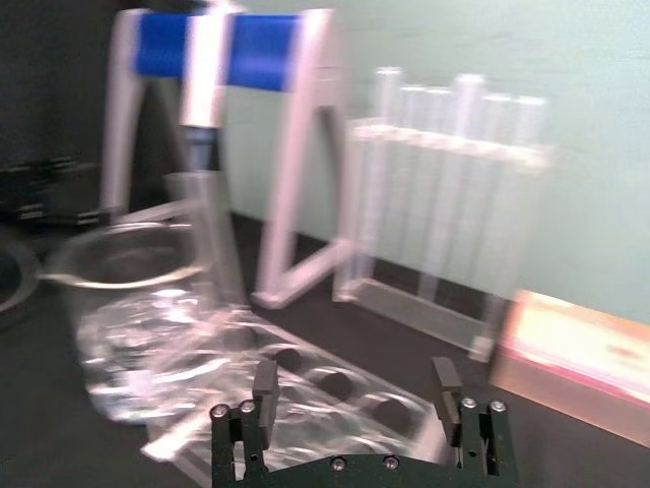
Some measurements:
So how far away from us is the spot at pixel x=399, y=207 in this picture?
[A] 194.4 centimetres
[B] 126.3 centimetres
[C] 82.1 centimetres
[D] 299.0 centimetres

C

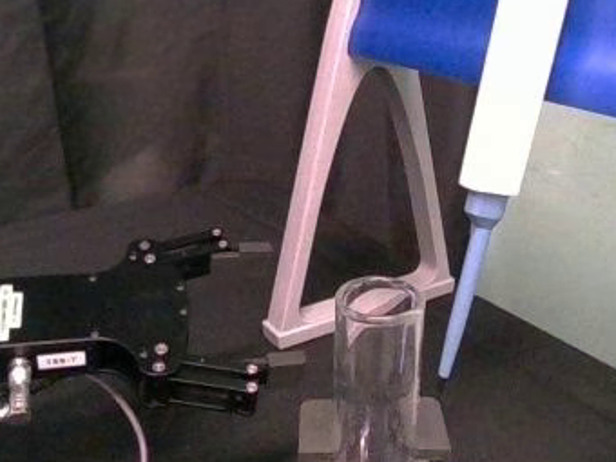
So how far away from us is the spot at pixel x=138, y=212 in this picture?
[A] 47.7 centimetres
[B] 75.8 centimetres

B

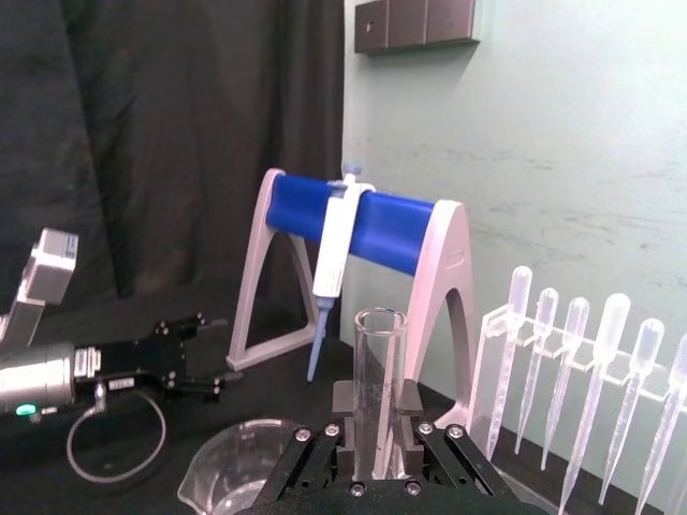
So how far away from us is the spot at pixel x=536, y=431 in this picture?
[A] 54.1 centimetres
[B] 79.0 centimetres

B

